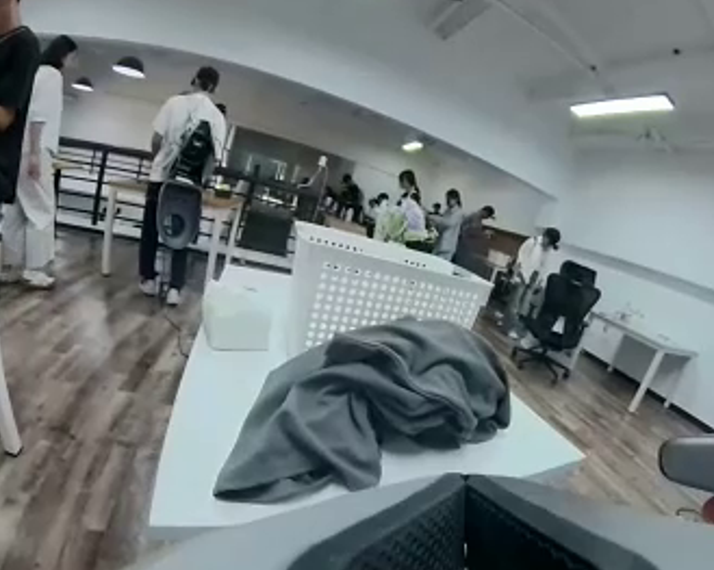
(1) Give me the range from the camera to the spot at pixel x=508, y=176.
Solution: 4.60 m
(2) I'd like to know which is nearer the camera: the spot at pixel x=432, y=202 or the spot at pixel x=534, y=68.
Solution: the spot at pixel x=534, y=68
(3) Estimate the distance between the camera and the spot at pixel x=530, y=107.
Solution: 4.11 m
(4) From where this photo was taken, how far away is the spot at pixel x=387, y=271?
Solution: 0.50 m
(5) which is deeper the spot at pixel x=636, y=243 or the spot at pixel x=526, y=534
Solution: the spot at pixel x=636, y=243
